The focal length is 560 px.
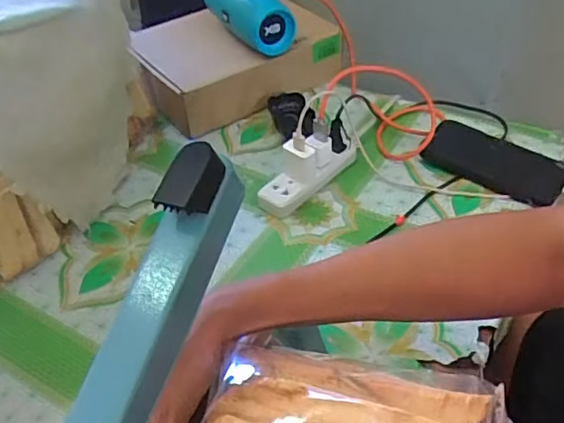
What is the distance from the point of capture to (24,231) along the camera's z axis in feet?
1.88

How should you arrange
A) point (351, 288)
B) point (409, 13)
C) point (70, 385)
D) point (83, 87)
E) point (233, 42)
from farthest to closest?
point (409, 13)
point (233, 42)
point (83, 87)
point (70, 385)
point (351, 288)

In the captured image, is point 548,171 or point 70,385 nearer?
point 70,385

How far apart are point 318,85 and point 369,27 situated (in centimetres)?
39.8

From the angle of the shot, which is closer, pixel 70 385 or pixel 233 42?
pixel 70 385

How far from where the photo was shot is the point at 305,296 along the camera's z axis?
1.137 feet

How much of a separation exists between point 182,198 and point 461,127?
0.50 metres

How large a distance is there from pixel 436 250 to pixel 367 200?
32.0cm

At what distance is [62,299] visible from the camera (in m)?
0.57

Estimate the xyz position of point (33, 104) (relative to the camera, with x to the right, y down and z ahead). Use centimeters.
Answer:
(-22.2, -9.5, 50.8)

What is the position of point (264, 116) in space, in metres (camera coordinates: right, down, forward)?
(-0.024, -0.130, 0.775)

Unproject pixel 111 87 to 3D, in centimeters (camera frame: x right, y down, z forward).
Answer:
(-19.2, -13.9, 64.0)

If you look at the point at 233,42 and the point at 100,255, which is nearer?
the point at 100,255

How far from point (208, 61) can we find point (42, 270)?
1.153 feet

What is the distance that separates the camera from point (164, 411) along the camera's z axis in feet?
1.10

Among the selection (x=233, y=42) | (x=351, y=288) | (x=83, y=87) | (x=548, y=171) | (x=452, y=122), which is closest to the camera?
(x=351, y=288)

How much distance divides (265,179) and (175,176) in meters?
0.40

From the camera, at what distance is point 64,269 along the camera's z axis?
1.964ft

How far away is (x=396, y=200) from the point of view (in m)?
0.64

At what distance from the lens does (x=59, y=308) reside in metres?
0.56

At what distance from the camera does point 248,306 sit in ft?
1.13

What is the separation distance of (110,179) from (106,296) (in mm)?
157

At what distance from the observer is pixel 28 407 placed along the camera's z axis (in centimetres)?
48.5
